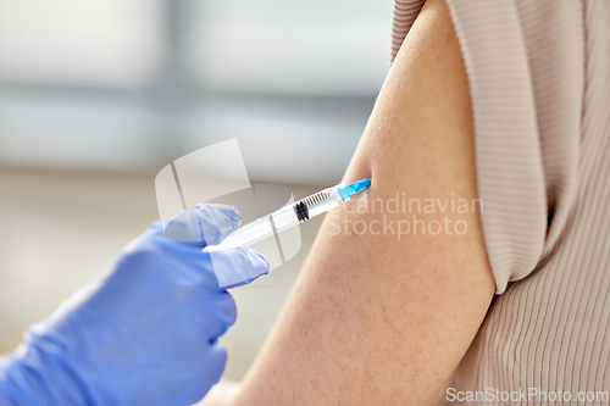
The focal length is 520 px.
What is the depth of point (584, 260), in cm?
19.1
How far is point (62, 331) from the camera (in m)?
0.266
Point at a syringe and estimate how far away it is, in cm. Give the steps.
Pixel: (293, 215)
Endpoints: (215, 248), (370, 181)
Size in pixels = √((370 - 215)² + (248 - 181)²) = 169 px
Physical size ≈ 8.5 cm
Distance from the camera = focal length · physical size / size in pixels = 520 · 8.5 / 169 = 26.2 cm
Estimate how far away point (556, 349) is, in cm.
20.0
